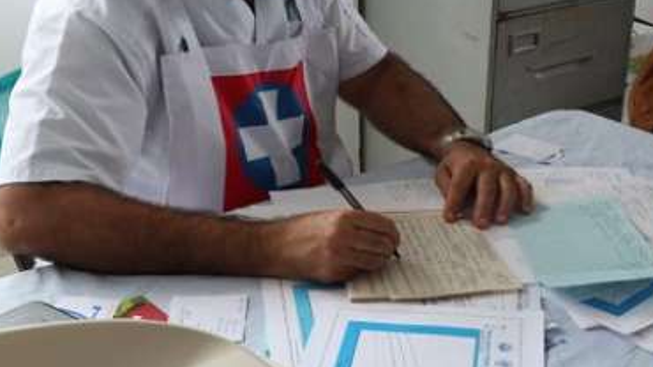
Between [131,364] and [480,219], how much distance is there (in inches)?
21.6

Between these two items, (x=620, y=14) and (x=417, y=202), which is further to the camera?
(x=620, y=14)

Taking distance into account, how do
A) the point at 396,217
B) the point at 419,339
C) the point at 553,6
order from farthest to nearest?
the point at 553,6, the point at 396,217, the point at 419,339

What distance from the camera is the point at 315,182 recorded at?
1.48 metres

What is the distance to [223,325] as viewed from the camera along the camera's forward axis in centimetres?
97

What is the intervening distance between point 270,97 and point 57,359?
0.72m

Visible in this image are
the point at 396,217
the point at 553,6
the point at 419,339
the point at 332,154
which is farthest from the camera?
the point at 553,6

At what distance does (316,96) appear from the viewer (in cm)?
155

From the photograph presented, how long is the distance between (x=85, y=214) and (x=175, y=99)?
11.5 inches

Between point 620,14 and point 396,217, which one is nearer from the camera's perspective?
point 396,217

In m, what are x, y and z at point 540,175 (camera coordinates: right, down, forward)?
(0.32, -0.01, 1.32)

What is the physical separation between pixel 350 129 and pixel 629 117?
1.02 meters

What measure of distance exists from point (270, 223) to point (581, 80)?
64.1 inches

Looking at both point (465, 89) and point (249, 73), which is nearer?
point (249, 73)

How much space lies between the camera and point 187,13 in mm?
1313

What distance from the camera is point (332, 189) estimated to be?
1.28m

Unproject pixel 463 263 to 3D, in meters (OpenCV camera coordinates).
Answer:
(0.16, 0.10, 1.06)

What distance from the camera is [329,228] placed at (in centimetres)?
103

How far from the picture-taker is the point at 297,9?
147 centimetres

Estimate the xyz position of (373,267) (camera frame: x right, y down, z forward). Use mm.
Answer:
(55, 96, 1030)

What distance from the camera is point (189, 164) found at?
1364 mm

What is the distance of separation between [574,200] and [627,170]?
0.49ft

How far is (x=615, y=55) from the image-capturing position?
2.49m
